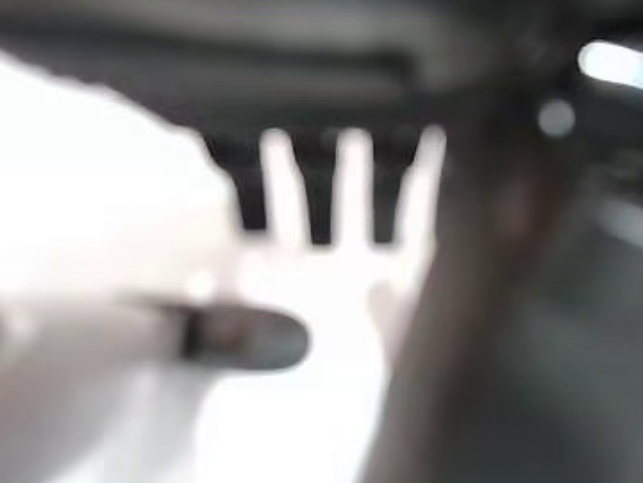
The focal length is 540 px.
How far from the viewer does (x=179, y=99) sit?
0.219 ft

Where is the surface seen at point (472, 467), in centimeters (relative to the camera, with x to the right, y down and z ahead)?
(1.8, 2.8, 6.3)

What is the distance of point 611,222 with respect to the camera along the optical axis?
0.154 feet

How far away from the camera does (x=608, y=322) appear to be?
0.050m

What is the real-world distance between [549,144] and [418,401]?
3.4cm

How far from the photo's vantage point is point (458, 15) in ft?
0.166

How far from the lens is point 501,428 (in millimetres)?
58

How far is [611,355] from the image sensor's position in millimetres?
51

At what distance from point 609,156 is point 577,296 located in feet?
0.047

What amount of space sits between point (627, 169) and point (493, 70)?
0.053 feet

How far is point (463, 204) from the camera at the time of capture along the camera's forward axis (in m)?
0.060

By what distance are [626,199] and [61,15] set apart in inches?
2.14

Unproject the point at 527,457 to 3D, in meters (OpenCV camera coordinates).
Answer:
(0.024, 0.025, 0.059)

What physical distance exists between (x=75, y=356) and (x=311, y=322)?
13.28 inches

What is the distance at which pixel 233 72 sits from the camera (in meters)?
0.060

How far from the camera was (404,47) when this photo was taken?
0.054 m

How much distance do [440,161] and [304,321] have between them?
0.449 meters

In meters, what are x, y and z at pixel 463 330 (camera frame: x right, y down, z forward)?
(0.016, 0.010, 0.058)
